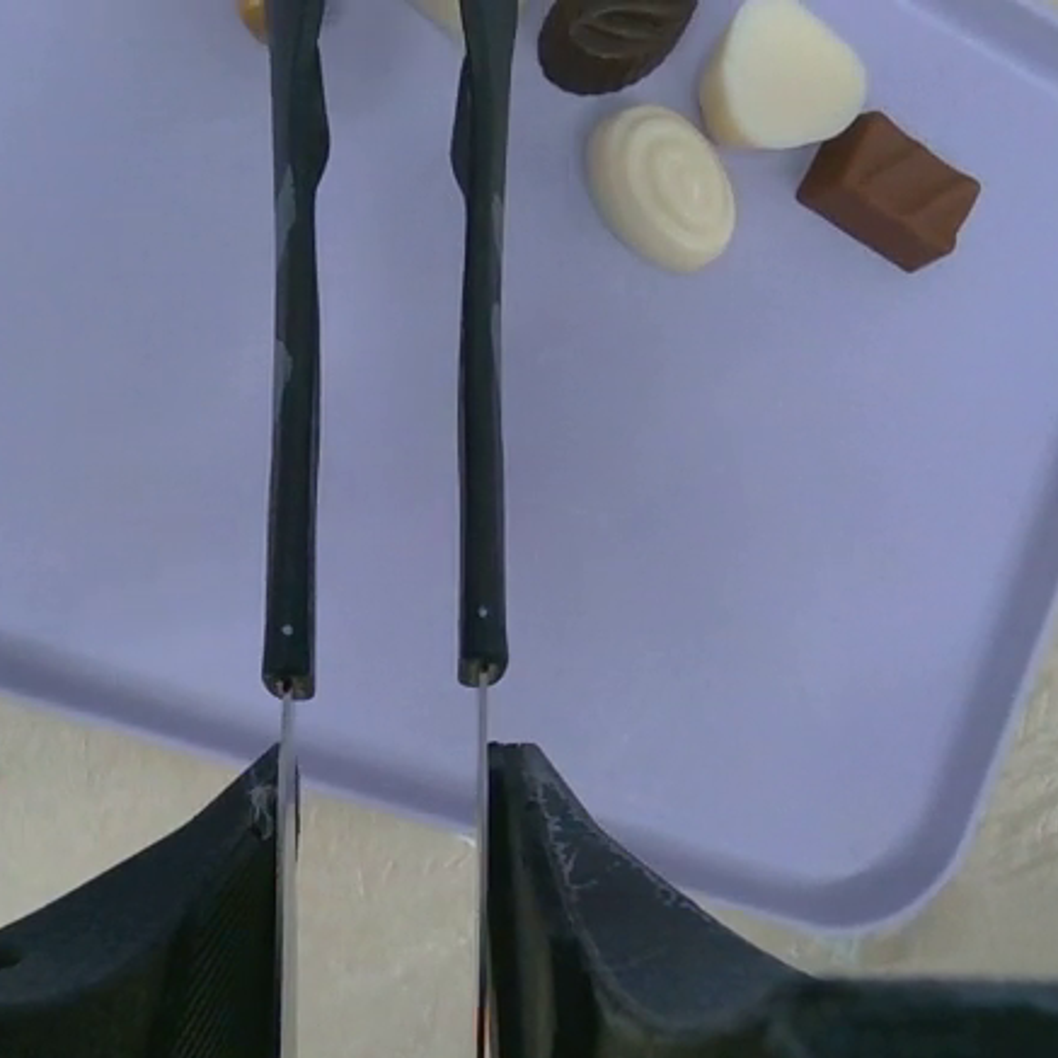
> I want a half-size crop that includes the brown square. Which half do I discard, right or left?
left
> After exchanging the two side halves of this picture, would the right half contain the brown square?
no
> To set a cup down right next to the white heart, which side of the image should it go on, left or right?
right
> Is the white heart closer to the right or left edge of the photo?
right
